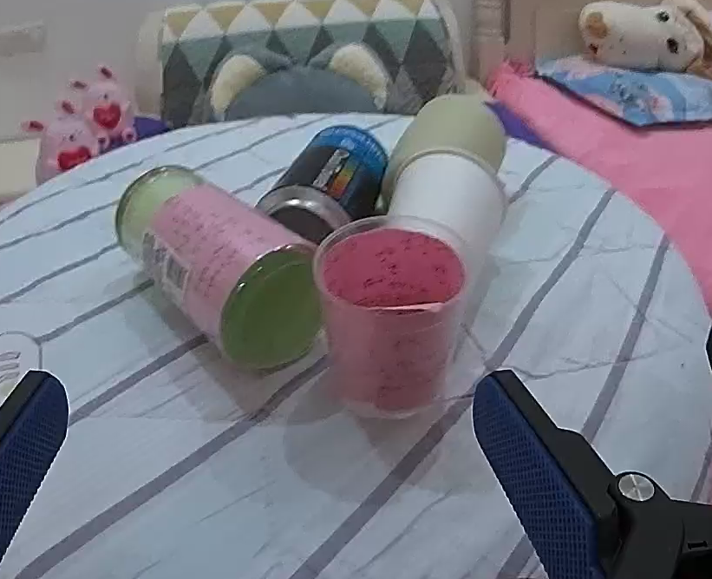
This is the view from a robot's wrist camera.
| how much farther the surface at (628, 69) is than the round quilt-covered table at (191, 523) (centimeters) | 89.9 |
| depth to the pink jar at (222, 258) (centimeters) | 23.1 |
| the dark can at (327, 181) depth (from camera) (centimeters) | 30.0 |
